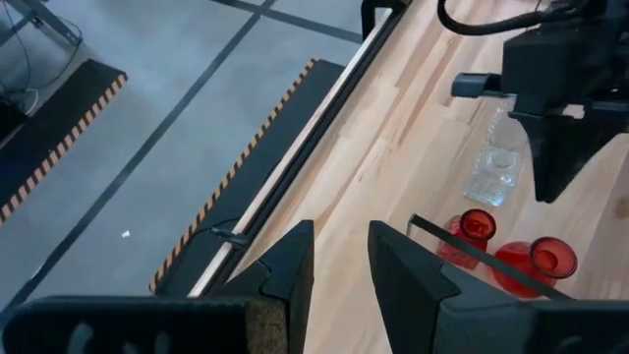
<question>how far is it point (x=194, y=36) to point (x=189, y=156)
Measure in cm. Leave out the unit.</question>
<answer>99.0</answer>
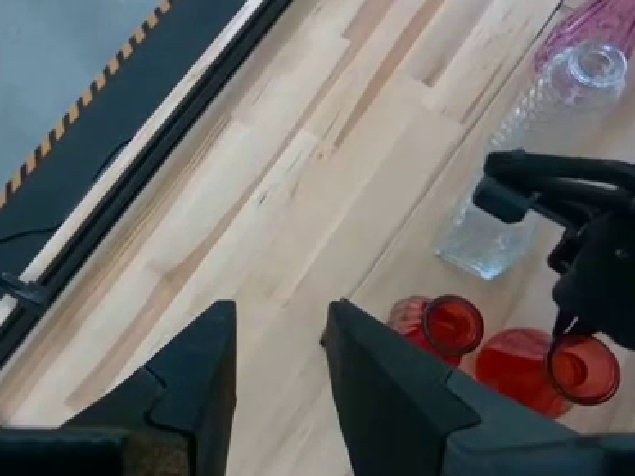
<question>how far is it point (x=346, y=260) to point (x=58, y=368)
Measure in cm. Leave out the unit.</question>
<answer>28.6</answer>
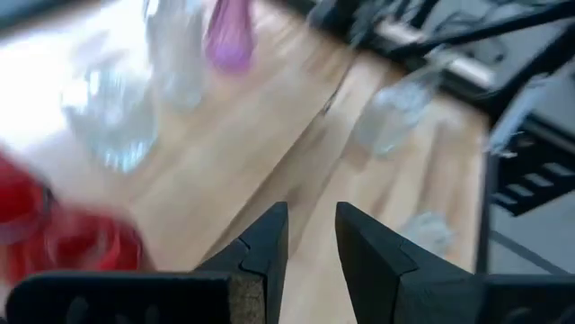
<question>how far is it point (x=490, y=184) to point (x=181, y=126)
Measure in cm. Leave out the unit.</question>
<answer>48.7</answer>
